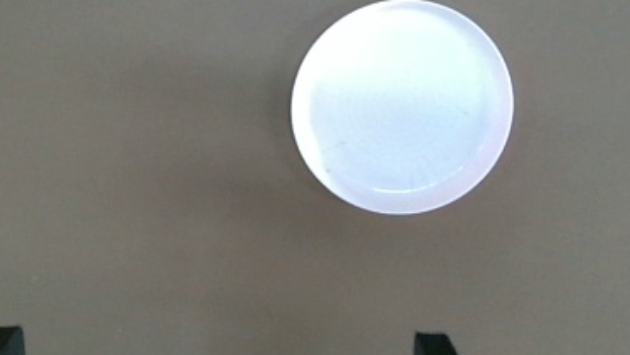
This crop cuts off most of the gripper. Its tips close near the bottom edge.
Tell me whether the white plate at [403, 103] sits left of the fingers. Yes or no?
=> No
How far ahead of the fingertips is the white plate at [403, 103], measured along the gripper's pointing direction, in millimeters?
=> 412
